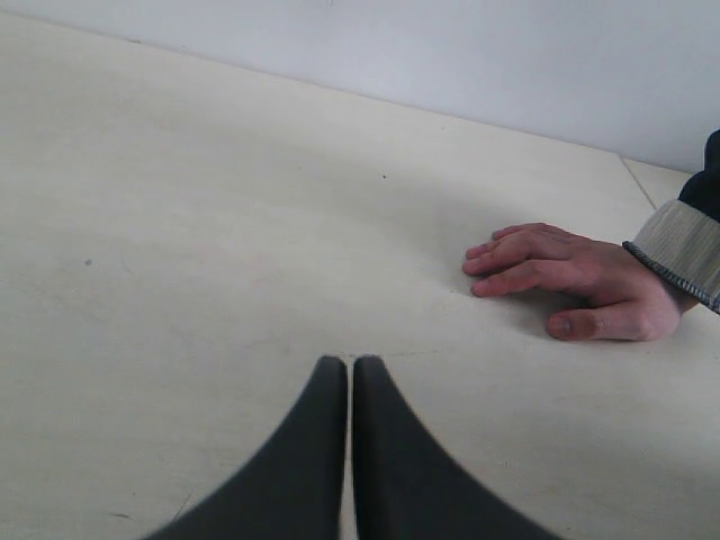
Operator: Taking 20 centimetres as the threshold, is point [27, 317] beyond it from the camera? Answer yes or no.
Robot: Yes
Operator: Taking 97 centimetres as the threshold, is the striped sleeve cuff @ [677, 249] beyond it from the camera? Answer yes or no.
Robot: No
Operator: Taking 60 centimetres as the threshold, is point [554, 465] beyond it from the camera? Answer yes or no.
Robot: No
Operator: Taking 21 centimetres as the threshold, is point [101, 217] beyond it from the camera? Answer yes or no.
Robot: Yes
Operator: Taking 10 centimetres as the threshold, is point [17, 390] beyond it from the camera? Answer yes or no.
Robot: Yes
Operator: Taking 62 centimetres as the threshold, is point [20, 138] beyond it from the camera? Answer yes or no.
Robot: No
